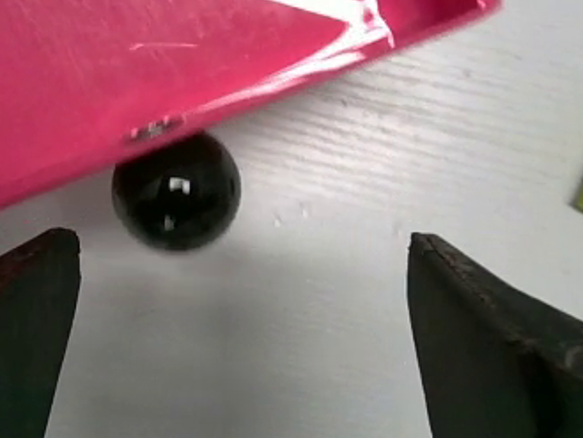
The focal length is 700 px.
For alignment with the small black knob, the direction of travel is left.
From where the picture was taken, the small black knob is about 6 inches away.
